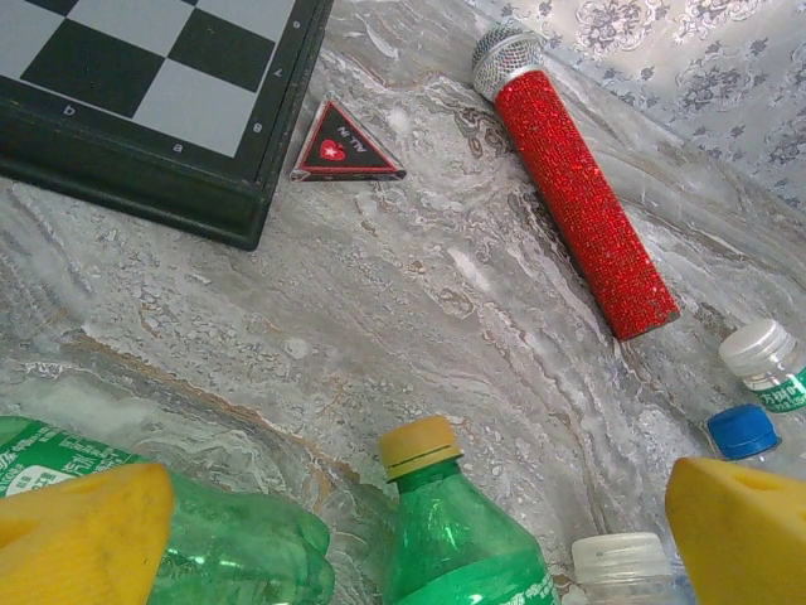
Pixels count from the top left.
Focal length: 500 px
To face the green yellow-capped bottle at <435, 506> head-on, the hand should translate 1 cm right and 7 cm down.
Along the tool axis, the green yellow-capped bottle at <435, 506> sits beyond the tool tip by 6 cm.
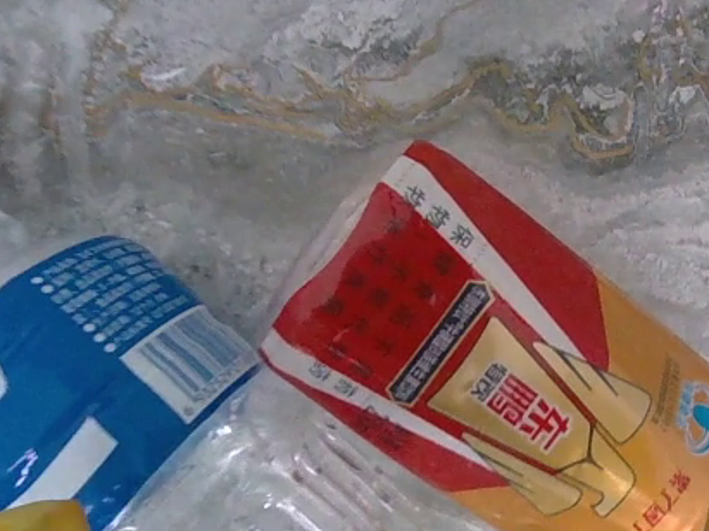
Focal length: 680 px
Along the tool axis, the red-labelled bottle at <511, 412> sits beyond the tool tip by 3 cm.
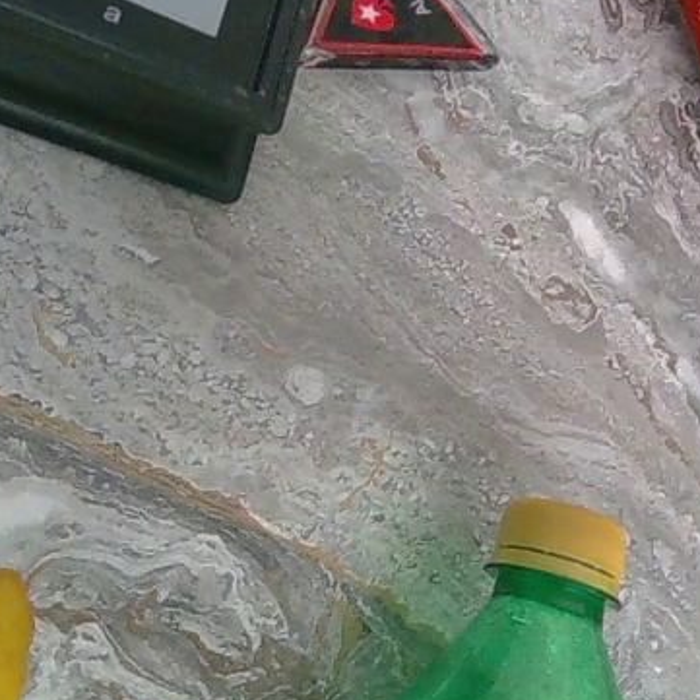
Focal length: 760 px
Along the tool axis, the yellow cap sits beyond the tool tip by 6 cm.
